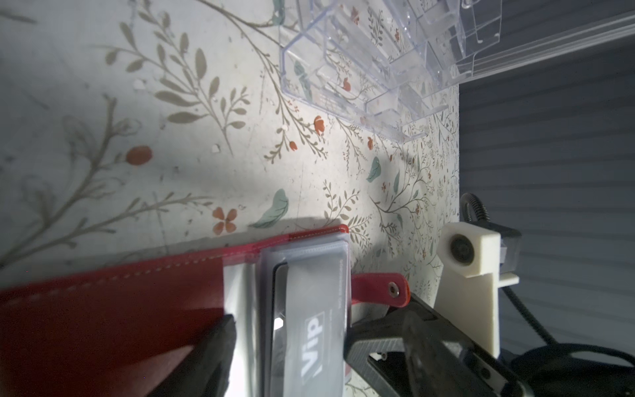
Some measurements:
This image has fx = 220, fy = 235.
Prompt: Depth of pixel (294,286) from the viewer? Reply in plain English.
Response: From the viewpoint of this photo, pixel (294,286) is 108 mm away.

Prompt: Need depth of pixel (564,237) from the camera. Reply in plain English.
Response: Seen from the camera, pixel (564,237) lies at a depth of 552 mm.

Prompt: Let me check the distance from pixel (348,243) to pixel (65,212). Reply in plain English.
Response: Between pixel (348,243) and pixel (65,212), the distance is 121 mm.

